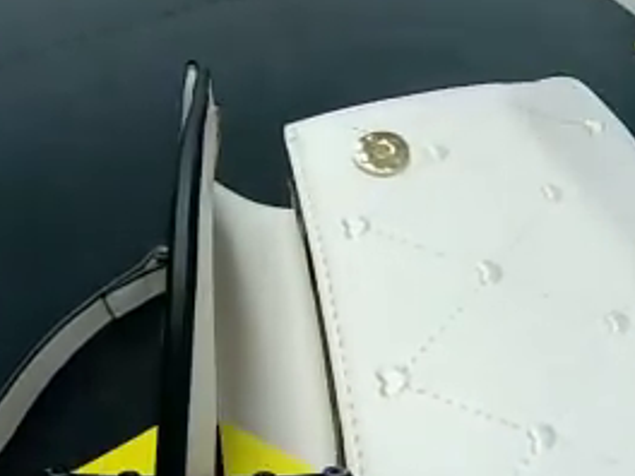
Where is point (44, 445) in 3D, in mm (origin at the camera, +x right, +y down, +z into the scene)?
(-92, 74, 148)

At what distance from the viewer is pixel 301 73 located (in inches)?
11.13

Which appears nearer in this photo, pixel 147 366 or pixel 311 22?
pixel 147 366

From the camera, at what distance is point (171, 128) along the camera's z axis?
25.3 centimetres

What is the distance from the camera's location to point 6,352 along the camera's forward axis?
17.0cm

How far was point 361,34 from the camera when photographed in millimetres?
312

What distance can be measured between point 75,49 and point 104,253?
0.649 feet

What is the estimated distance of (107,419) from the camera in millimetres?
157

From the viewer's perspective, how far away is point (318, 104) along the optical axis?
265mm

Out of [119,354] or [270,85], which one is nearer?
[119,354]

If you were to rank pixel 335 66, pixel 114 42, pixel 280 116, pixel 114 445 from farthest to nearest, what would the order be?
1. pixel 114 42
2. pixel 335 66
3. pixel 280 116
4. pixel 114 445

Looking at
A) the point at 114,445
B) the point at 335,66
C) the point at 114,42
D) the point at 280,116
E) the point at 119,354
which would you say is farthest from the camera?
the point at 114,42

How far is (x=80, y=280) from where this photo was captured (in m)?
0.193

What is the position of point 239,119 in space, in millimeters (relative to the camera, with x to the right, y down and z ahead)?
(-39, -62, 257)

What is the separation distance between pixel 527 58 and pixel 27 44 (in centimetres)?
36.4

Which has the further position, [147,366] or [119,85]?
[119,85]

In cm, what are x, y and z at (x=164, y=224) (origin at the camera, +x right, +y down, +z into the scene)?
(-6.5, -0.6, 21.3)

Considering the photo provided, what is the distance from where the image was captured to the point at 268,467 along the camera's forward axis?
9.4 cm

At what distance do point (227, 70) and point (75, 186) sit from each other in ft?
0.376

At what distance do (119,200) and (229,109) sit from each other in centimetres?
8.0

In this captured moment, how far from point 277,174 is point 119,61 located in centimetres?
15.4

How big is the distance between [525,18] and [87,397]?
0.376m

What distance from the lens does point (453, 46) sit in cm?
30.6
